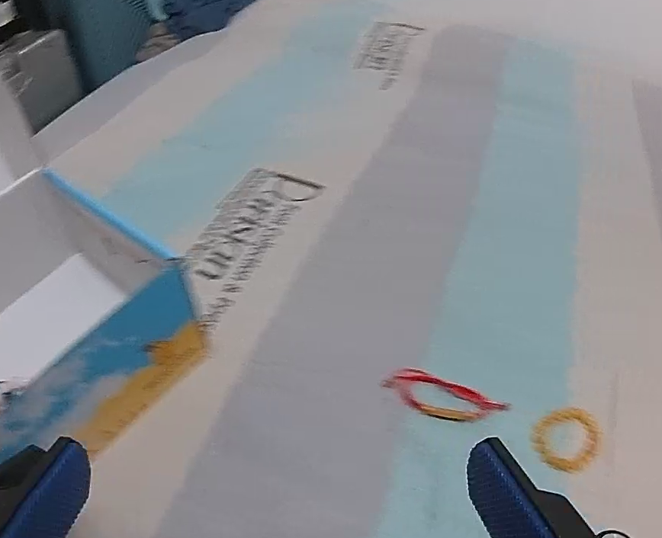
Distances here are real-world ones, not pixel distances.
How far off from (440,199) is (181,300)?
367 millimetres

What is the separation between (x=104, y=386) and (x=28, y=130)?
280 millimetres

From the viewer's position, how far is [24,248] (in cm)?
42.2

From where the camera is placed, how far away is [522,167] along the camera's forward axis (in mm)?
642

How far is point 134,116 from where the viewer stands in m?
0.722

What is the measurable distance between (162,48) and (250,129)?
1.566 ft

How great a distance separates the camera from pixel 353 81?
802 mm

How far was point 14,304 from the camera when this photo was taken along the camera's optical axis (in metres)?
0.430

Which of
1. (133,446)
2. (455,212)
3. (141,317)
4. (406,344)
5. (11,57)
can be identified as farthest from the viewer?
(11,57)

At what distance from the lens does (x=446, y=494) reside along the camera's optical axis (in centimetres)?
32.1

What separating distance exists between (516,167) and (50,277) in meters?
0.630

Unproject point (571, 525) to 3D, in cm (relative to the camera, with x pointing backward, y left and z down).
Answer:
(-7.3, -4.9, 4.8)

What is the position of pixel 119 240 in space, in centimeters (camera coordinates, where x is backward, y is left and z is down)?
(-35.6, 17.1, -2.6)

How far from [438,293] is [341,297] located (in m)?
0.099

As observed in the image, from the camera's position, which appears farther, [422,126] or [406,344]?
[422,126]

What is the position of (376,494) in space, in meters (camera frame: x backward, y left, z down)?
(-0.321, -0.037, 0.167)

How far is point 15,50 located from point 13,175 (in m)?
0.362

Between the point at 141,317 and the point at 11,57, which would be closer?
the point at 141,317

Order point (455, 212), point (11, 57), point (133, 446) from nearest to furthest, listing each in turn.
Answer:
point (133, 446) < point (455, 212) < point (11, 57)

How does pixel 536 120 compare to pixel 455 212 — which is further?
pixel 536 120

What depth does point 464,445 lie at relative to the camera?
0.352 m

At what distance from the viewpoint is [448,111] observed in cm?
74.1

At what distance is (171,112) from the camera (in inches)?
28.54
